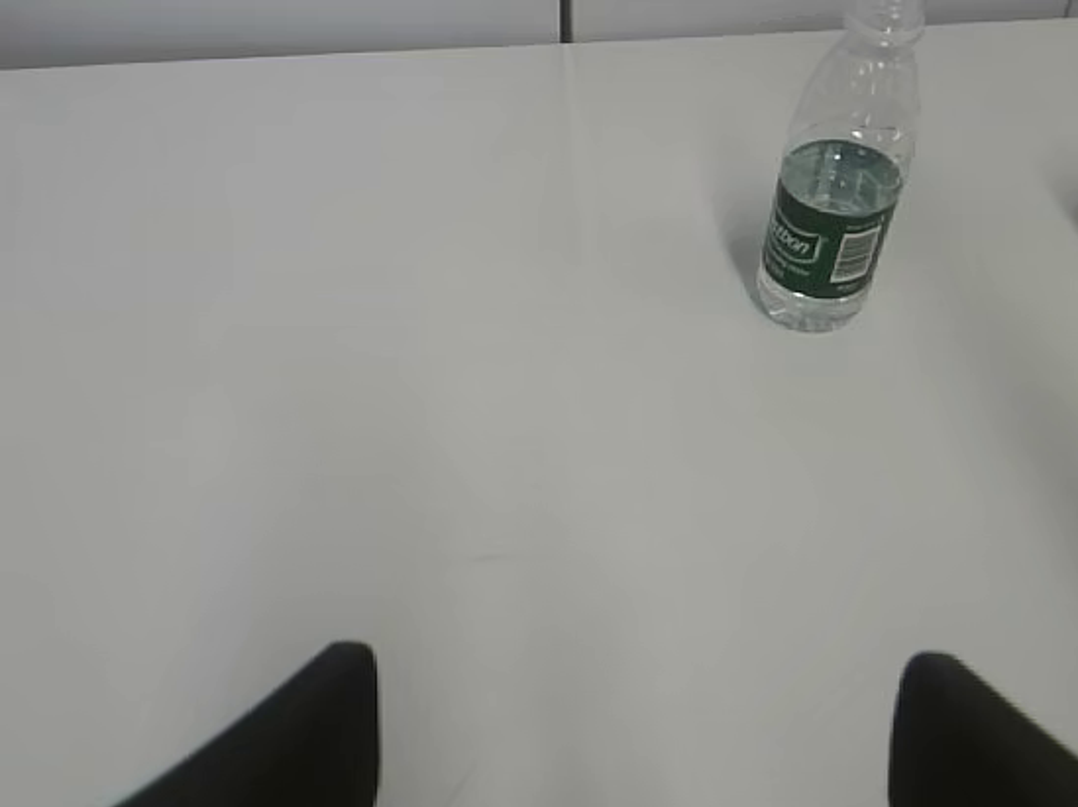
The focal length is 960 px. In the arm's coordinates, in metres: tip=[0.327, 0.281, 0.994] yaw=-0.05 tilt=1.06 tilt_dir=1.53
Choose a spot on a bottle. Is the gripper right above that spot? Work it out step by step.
Bottle: at (853, 128)
Spot straight below the gripper: below the picture
Error right in the picture: about 0.091 m
Error up in the picture: about 0.323 m
Picture right, in the arm's axes = (cos(yaw), sin(yaw)) = (cos(-0.05), sin(-0.05)) = (0.999, -0.050)
Picture up, in the arm's axes = (-sin(yaw), cos(yaw)) = (0.050, 0.999)
Move = error right * picture right + error up * picture up = 0.091 * (0.999, -0.050) + 0.323 * (0.050, 0.999) = (0.107, 0.318) m
New position = tip + move = (0.327, 0.281) + (0.107, 0.318) = (0.434, 0.599) m
Distance to move = sqrt(0.107^2 + 0.318^2) = 0.336 m
Lined up (within 0.02 m)? 0.336 >= 0.02, so no
